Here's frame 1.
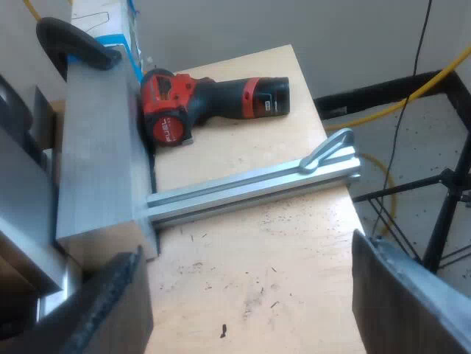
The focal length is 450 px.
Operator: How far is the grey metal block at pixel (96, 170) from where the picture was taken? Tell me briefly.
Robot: About 46.9 centimeters from the camera.
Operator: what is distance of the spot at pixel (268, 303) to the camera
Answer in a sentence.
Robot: It's 44.1 centimeters away.
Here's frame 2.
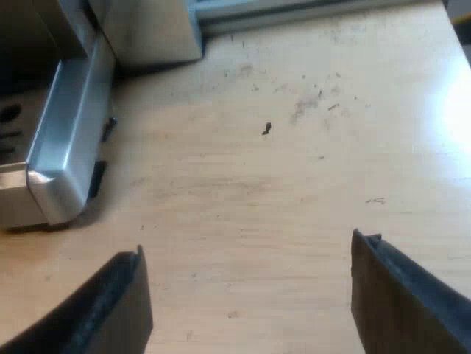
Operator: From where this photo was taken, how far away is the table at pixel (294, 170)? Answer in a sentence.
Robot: Its depth is about 32.6 centimeters.
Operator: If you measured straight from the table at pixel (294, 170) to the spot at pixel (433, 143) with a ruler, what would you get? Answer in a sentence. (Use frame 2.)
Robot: It's about 9.8 centimeters.
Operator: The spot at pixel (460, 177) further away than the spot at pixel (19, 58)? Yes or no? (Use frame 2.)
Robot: No
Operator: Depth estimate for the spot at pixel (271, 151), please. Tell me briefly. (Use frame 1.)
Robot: About 55.9 centimeters from the camera.
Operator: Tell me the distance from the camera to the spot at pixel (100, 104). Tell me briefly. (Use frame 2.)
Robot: Close to 36.4 centimeters.
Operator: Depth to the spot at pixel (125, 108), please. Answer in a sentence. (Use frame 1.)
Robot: The depth is 52.1 centimeters.
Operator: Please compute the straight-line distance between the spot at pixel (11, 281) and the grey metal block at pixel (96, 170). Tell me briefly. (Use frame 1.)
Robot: Around 13.4 centimeters.
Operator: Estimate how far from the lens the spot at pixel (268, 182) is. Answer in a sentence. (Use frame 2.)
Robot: Its depth is about 32.4 centimeters.
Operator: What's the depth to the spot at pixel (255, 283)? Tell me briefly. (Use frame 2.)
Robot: Roughly 28.0 centimeters.
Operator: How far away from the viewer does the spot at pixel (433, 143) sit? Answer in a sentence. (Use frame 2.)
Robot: The camera is 31.7 centimeters from the spot at pixel (433, 143).
